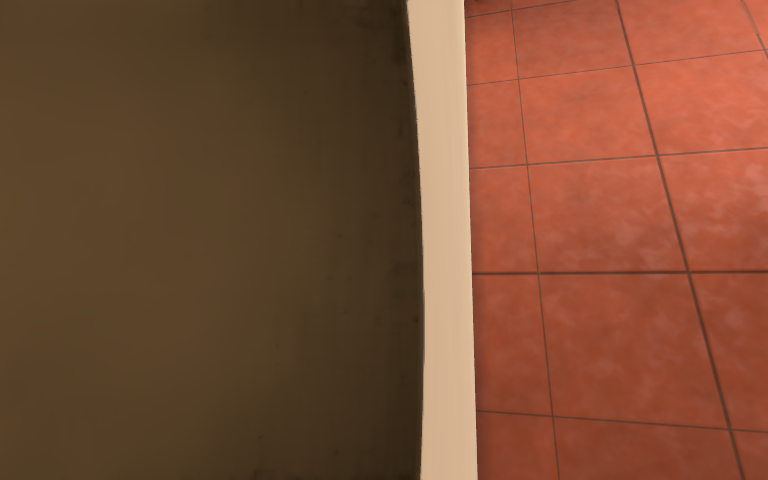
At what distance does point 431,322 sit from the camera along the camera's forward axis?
2.3 centimetres

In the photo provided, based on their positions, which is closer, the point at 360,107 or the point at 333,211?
the point at 333,211

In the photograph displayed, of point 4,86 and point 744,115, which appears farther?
point 744,115

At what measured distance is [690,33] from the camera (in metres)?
1.372

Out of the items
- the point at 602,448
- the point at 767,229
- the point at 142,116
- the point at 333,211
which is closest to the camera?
the point at 142,116

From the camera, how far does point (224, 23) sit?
131 mm

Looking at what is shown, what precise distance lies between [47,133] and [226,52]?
73 millimetres

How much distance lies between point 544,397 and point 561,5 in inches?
60.98

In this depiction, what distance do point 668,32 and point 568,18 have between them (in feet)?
1.184

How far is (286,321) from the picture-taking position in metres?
0.169

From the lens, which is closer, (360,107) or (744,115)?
(360,107)

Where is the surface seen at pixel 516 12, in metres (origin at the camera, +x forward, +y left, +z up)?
(1.608, -0.571, 0.981)

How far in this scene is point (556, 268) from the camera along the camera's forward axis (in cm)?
114.6

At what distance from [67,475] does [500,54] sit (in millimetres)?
1755

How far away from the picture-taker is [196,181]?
0.116 m

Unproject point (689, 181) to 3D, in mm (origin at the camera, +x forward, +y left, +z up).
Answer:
(1160, -951, 182)

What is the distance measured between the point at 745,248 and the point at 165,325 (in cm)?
143.8

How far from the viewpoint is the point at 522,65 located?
1.486 meters

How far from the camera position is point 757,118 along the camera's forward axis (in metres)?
1.191

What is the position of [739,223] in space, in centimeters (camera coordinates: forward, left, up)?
(108.1, -103.1, 4.8)

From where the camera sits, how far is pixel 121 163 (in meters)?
0.091

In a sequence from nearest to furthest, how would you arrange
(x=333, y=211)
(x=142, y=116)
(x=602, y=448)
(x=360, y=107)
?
(x=142, y=116) < (x=333, y=211) < (x=360, y=107) < (x=602, y=448)

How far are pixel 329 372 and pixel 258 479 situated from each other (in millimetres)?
76
